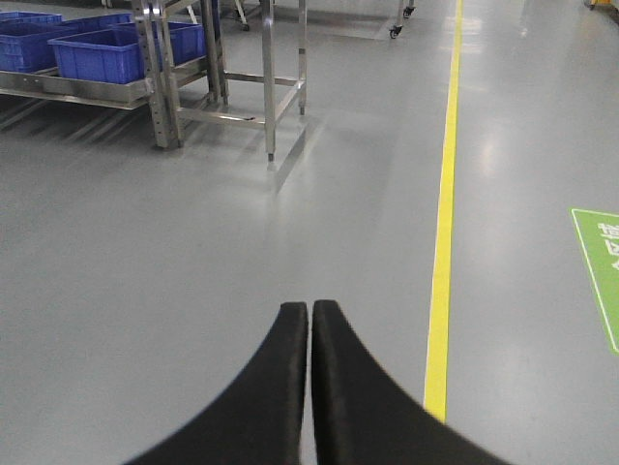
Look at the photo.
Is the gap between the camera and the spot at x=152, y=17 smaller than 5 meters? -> yes
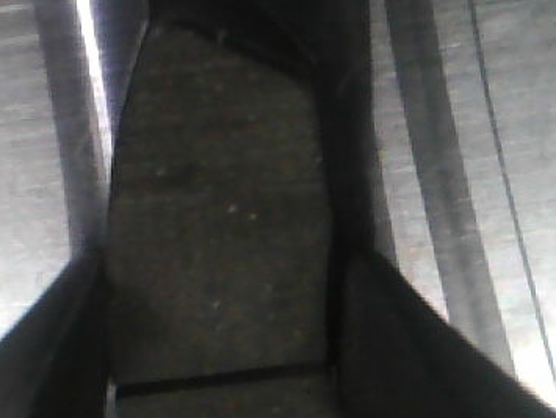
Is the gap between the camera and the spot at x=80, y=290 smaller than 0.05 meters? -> no
